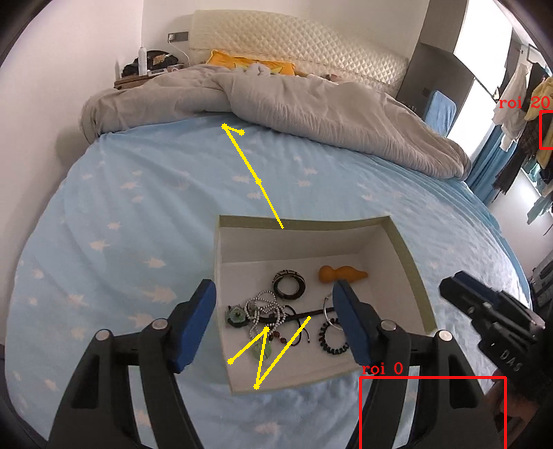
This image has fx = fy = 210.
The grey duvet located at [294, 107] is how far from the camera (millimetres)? About 562 mm from the camera.
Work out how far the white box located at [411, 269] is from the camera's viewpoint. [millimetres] Approximately 235 mm.
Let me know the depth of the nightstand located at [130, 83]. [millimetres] About 885 mm from the camera.
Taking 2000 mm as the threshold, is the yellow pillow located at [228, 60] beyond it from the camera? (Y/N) N
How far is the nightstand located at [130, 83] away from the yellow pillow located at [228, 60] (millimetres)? Best guess: 669 mm.
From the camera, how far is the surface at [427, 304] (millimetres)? Around 200 mm.
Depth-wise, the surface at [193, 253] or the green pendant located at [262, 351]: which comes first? The green pendant located at [262, 351] sits closer.
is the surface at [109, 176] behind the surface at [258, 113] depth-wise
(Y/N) N
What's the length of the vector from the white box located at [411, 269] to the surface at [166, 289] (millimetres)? Approximately 336 mm.
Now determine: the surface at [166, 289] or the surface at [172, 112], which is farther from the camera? The surface at [172, 112], it's more distant.
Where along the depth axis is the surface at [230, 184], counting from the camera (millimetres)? Around 412 mm.
